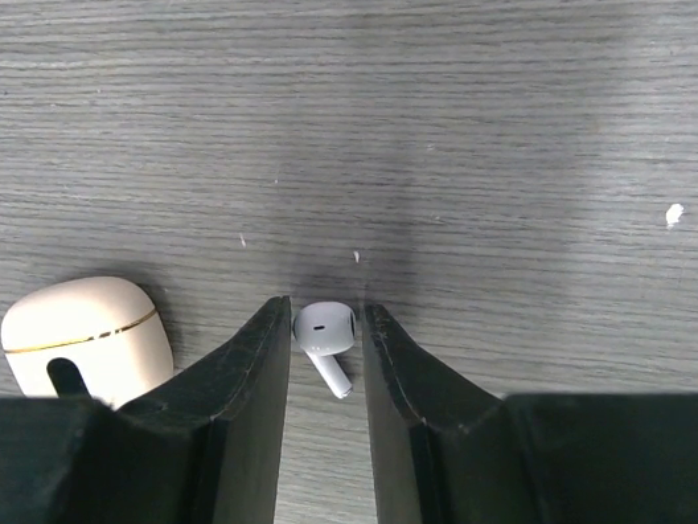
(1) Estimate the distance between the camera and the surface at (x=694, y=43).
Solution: 11.5 cm
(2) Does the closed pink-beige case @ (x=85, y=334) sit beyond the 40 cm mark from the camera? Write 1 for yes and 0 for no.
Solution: 0
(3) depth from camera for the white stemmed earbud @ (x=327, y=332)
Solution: 14.3 cm
